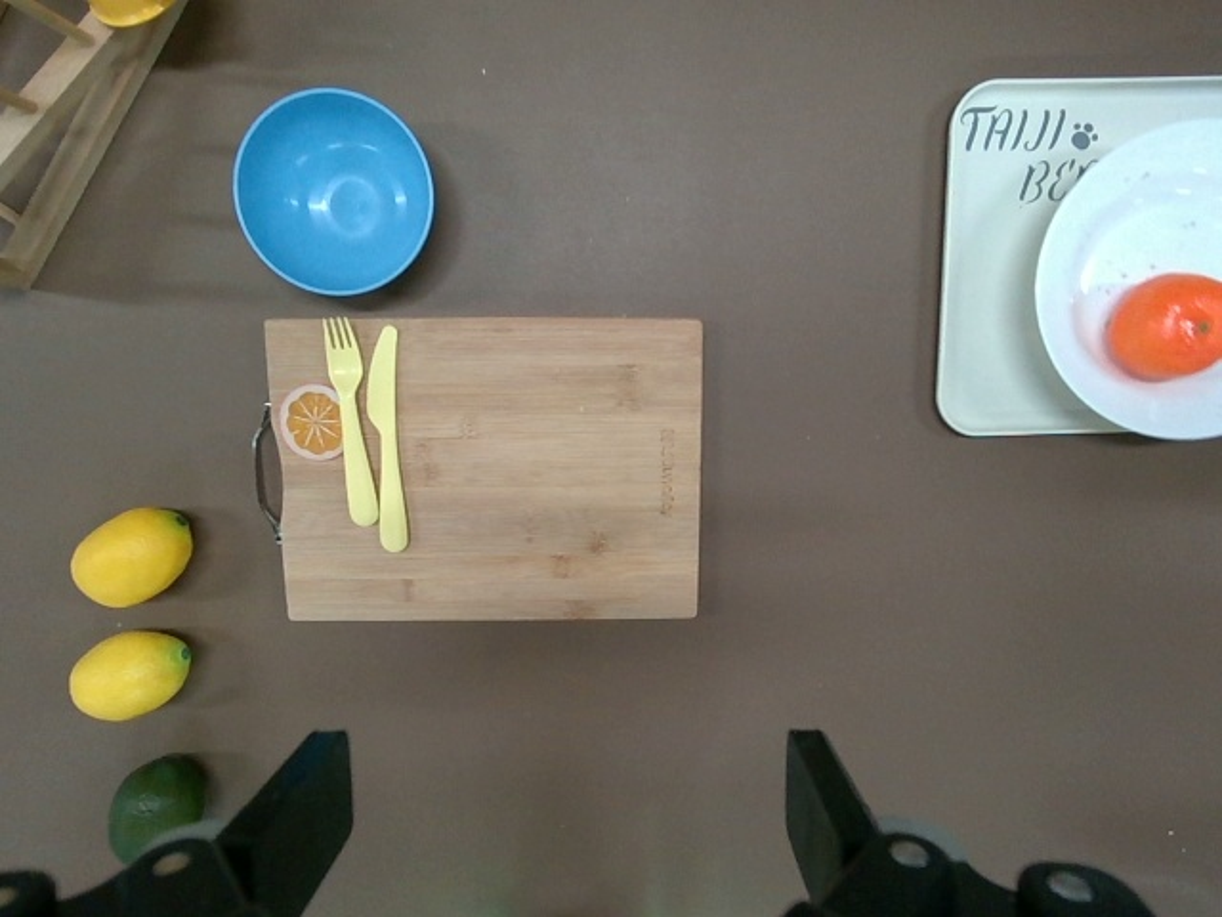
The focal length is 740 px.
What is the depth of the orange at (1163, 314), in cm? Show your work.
Real size: about 7.7 cm
Endpoints: (1163, 276), (1163, 379)
Apparent size = 379 - 276 = 103 px
Distance = focal length * real size / apparent size = 740 * 7.7 / 103 = 55.3 cm
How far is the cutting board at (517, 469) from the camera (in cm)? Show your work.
Real size: about 32.3 cm
Endpoints: (281, 469), (699, 469)
Apparent size = 699 - 281 = 418 px
Distance = focal length * real size / apparent size = 740 * 32.3 / 418 = 57.2 cm
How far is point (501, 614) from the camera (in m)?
0.593
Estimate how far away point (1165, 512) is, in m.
0.611
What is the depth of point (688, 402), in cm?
56.8
